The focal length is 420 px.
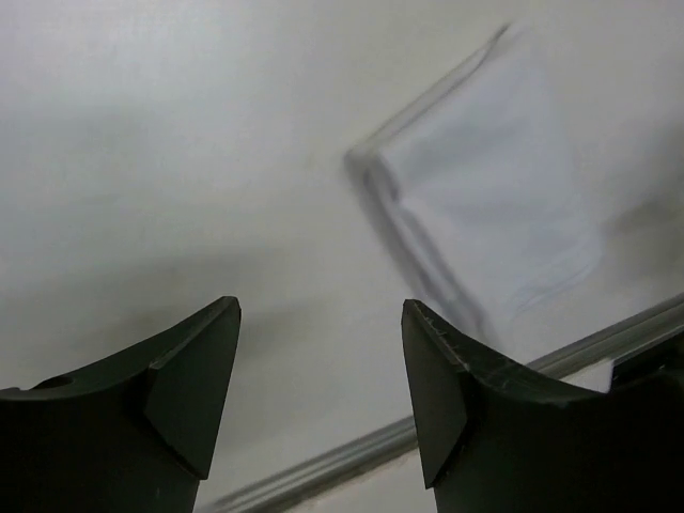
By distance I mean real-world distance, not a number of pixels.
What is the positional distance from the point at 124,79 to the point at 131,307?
11.4 centimetres

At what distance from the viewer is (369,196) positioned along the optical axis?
0.272 metres

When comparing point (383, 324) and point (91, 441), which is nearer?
point (91, 441)

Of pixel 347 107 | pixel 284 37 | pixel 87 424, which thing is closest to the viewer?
pixel 87 424

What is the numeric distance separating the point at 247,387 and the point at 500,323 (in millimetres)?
222

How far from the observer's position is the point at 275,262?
0.253 meters

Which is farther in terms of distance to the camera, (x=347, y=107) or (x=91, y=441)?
(x=347, y=107)

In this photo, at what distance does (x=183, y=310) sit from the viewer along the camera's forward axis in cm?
23.4

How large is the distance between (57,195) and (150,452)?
0.165 meters

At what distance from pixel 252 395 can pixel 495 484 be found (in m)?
0.219

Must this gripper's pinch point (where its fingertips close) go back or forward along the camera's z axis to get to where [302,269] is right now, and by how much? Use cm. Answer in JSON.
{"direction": "forward", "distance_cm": 11.3}

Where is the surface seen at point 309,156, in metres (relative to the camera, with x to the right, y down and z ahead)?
(-0.014, -0.061, 0.248)

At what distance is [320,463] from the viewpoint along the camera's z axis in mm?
303

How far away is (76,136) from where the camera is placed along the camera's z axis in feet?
0.640

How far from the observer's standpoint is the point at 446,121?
279 millimetres

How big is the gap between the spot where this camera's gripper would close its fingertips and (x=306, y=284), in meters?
0.117

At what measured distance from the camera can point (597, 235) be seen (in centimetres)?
39.9

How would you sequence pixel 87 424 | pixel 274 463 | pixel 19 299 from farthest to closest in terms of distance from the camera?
1. pixel 274 463
2. pixel 19 299
3. pixel 87 424

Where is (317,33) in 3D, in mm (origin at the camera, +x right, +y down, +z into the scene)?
(-9, -129, 237)

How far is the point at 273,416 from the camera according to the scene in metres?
0.276

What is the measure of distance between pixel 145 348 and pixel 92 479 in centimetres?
3.4

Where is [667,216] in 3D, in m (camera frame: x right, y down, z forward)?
(0.362, -0.048, 0.450)

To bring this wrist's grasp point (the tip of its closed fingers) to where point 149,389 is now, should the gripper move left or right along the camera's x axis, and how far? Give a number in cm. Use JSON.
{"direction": "left", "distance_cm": 3.0}

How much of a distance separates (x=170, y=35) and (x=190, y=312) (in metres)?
0.143

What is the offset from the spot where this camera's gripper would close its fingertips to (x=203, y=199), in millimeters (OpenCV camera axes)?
(-65, -50, 77)

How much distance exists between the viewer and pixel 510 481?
0.062 m
